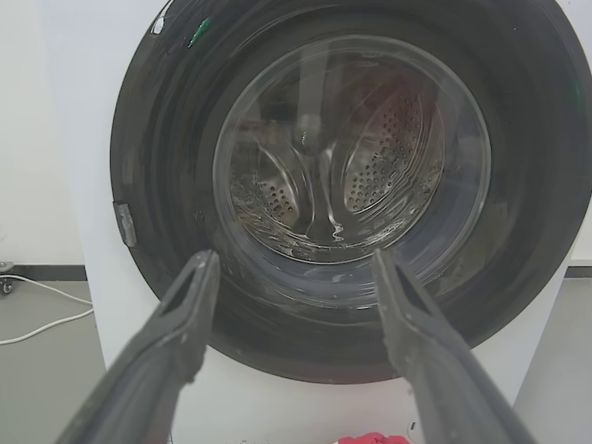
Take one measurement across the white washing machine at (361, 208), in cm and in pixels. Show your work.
Physical span ≈ 54.0 cm
Edges: (76, 208), (585, 208)
Apparent span = 585 - 76 = 509 px
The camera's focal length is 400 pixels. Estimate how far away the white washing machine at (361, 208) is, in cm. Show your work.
Distance from the camera = focal length · physical span / apparent span = 400 · 54.0 / 509 = 42.4 cm
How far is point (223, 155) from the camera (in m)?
0.432
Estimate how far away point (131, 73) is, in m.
0.351
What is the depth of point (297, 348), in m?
0.482
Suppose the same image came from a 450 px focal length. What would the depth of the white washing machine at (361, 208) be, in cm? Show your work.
Distance from the camera = focal length · physical span / apparent span = 450 · 54.0 / 509 = 47.7 cm
